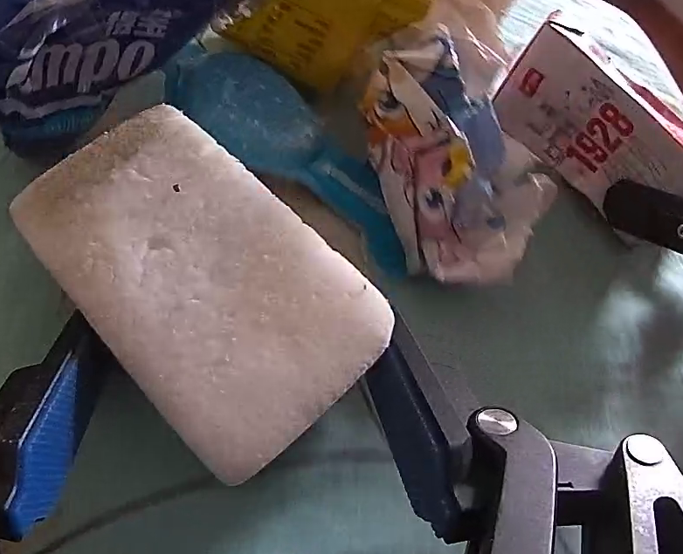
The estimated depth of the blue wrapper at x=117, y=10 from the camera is 11.1 centimetres.
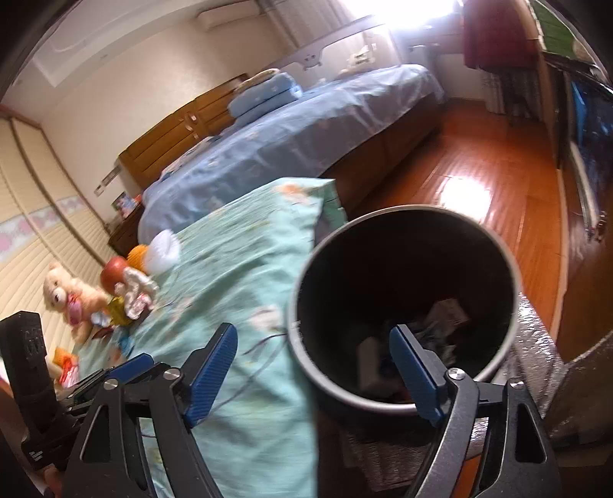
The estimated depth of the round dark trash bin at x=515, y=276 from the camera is 13.2 centimetres.
